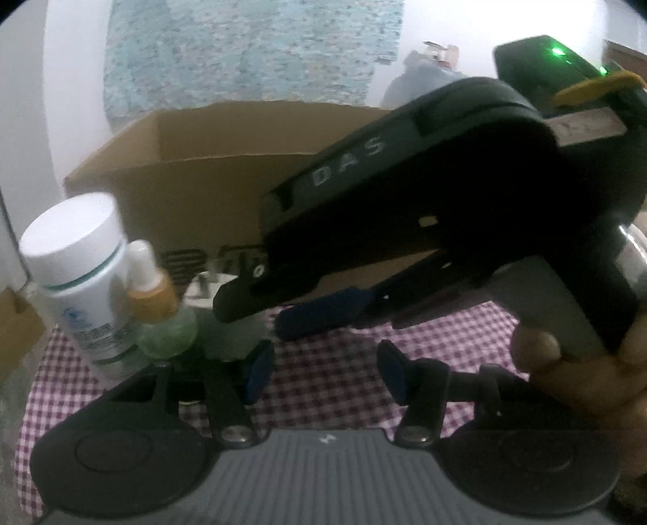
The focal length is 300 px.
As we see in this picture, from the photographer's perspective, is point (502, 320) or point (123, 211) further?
point (502, 320)

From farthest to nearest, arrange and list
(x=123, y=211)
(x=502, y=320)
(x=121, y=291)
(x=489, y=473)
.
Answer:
(x=502, y=320) > (x=123, y=211) > (x=121, y=291) > (x=489, y=473)

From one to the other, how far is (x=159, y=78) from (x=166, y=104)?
13.7 cm

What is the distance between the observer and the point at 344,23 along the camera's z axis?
1.011 metres

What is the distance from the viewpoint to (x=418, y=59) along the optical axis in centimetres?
113.4

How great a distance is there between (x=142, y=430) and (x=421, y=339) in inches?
7.93

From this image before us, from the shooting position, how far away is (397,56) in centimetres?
115.6

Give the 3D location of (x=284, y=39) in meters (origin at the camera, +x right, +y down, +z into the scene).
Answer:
(-0.178, -1.034, 1.017)

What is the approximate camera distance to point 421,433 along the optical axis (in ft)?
0.202

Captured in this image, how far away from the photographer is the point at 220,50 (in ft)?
3.204

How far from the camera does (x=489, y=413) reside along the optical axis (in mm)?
64

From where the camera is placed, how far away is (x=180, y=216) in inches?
6.31

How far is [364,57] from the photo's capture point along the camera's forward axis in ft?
3.736

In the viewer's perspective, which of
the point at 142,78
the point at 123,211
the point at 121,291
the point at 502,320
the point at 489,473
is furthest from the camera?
the point at 142,78

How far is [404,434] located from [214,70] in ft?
4.707

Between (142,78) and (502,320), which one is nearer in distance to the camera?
(502,320)

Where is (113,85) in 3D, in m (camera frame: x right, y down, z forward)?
(-0.939, -0.842, 0.887)

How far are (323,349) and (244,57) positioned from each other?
134.3 centimetres

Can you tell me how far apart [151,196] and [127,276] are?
52 millimetres

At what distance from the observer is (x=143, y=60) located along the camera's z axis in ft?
2.892

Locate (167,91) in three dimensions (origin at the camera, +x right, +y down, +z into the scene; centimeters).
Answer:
(-69.8, -81.4, 101.6)

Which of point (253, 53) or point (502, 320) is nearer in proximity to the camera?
point (502, 320)

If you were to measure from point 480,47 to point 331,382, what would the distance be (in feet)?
6.082
